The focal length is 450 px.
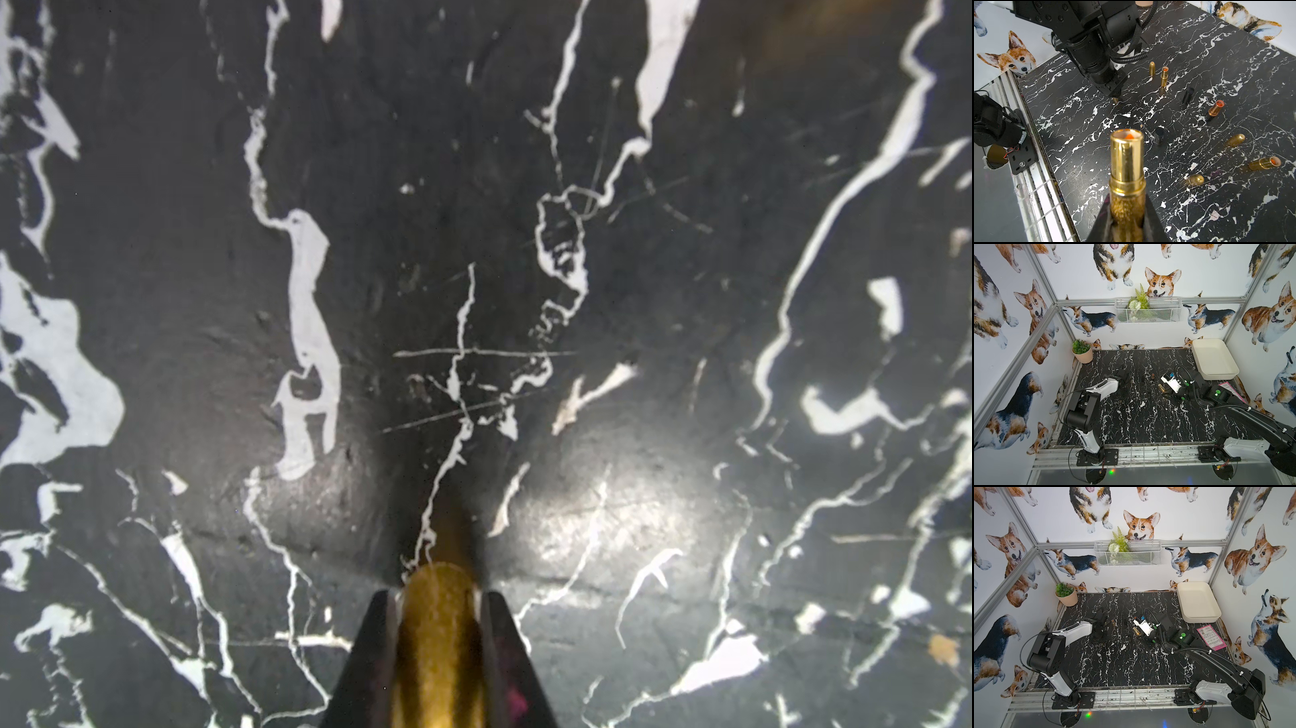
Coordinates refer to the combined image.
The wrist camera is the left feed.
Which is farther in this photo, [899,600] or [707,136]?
[899,600]

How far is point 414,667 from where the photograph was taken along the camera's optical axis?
72 millimetres

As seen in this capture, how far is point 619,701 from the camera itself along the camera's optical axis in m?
0.115

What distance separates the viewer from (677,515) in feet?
0.329

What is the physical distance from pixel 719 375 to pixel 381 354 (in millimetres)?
66

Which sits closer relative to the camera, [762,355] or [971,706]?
[762,355]

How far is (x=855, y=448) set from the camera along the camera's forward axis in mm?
98

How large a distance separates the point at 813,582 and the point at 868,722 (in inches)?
1.75

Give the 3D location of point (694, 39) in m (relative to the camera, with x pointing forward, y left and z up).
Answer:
(0.076, -0.033, 0.049)

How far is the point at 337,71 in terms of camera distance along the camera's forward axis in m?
0.073

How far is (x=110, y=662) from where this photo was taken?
10.5cm

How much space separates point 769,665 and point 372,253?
12.7cm

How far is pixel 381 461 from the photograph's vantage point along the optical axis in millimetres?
94

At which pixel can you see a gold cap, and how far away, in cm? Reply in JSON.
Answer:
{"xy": [438, 655], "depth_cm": 7.8}

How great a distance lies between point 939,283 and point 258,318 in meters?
0.126

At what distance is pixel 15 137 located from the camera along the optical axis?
2.86 inches

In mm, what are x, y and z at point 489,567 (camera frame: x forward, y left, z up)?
(102, 0, -43)

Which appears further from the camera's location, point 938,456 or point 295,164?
point 938,456
